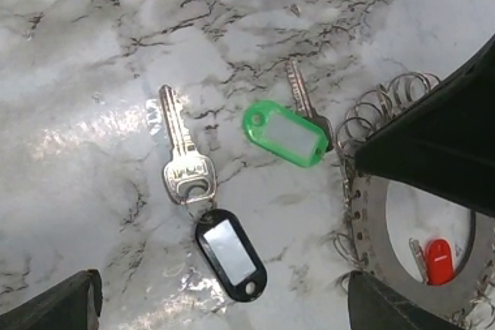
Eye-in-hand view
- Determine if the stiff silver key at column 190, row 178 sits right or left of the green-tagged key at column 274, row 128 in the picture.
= left
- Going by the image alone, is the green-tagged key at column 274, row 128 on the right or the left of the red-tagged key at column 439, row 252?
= left
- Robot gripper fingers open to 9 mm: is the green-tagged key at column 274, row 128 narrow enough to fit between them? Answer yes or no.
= No.
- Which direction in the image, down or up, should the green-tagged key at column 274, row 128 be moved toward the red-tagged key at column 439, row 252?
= down
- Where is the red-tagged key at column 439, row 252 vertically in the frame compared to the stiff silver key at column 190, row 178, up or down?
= down
